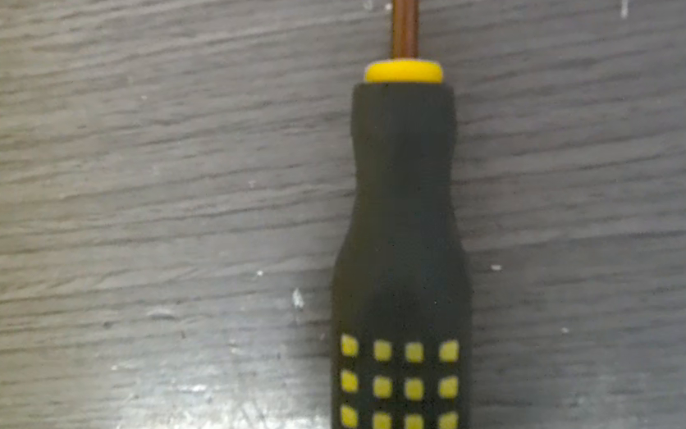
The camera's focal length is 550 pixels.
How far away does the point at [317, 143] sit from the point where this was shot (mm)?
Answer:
Approximately 110 millimetres.
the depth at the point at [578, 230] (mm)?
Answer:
Around 104 millimetres.
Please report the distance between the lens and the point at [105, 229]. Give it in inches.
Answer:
4.9 inches or so.
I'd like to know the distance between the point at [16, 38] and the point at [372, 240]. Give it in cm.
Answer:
Looks like 8.8 centimetres.
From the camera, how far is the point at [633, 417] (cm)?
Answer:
The camera is 10.9 centimetres from the point at [633, 417].
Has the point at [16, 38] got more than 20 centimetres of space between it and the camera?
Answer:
No
